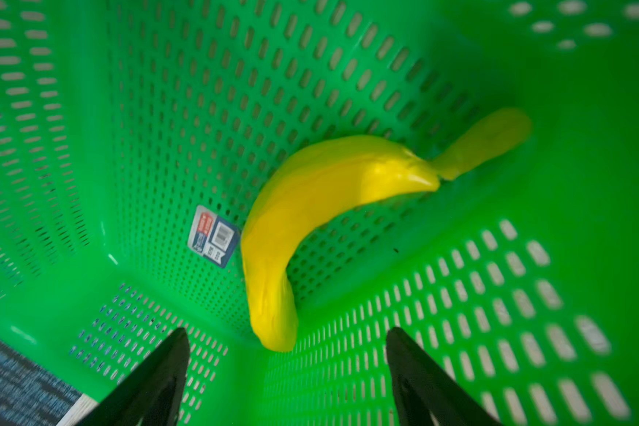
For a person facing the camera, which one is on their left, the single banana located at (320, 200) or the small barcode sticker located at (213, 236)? the single banana
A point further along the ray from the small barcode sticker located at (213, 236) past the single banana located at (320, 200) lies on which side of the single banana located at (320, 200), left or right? right
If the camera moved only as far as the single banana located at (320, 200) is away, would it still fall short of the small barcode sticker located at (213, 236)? yes
